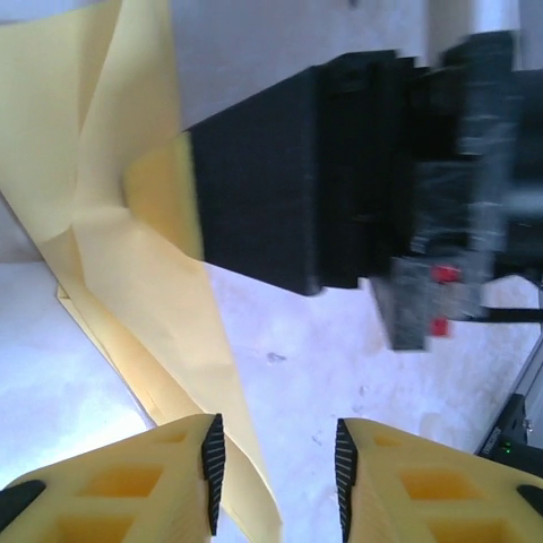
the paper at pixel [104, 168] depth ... 14cm.
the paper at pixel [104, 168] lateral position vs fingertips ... Left 6cm.
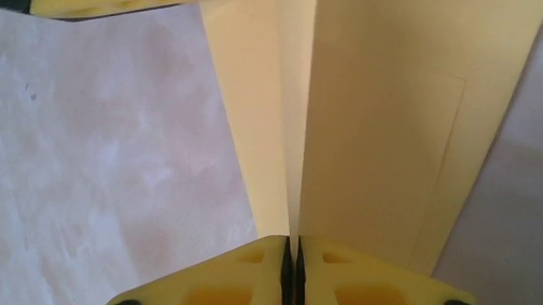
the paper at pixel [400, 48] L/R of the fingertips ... Right.
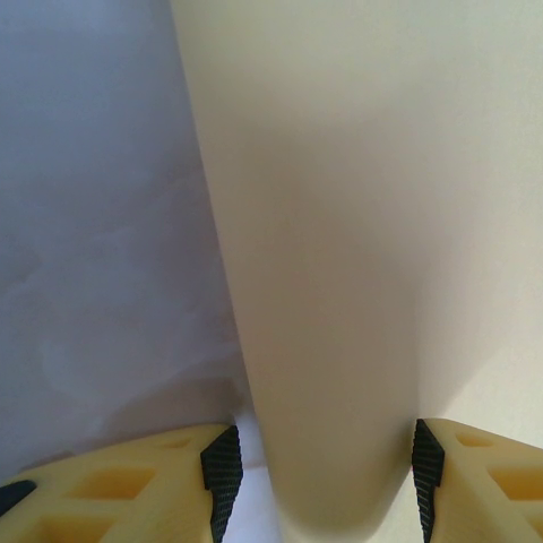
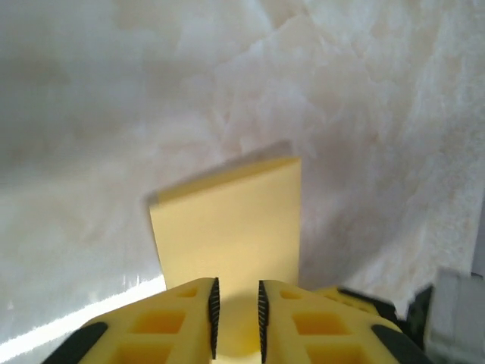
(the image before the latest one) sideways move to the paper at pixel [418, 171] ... Right 2cm.
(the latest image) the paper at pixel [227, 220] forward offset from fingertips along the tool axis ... 8cm.
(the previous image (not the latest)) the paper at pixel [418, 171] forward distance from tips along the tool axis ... 2cm.
